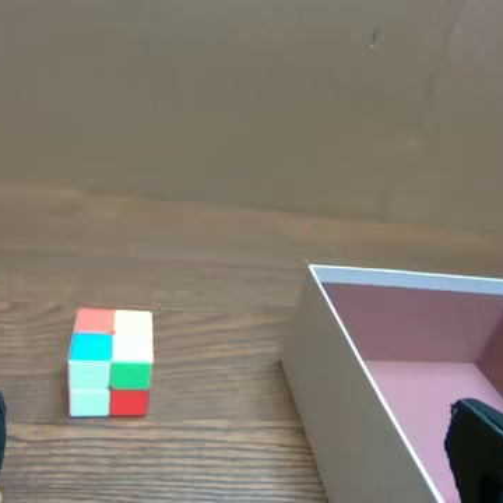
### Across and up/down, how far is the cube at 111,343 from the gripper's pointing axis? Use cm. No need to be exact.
7 cm to the left and 10 cm down

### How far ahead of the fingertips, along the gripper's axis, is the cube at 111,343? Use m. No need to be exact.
Around 0.16 m

